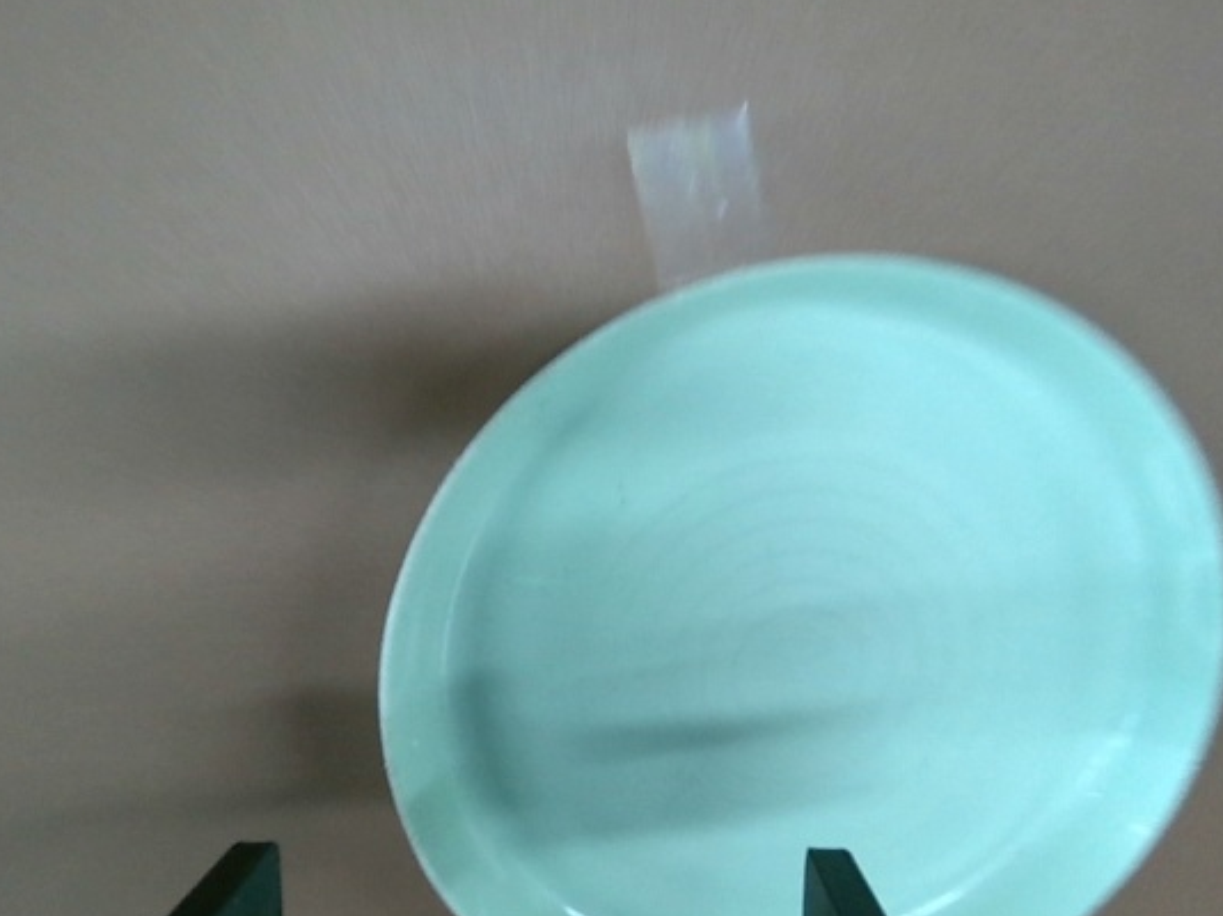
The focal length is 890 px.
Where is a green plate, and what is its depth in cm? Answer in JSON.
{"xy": [839, 555], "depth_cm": 20.9}
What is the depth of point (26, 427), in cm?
18.6
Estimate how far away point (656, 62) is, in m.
0.177
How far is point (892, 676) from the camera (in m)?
0.220
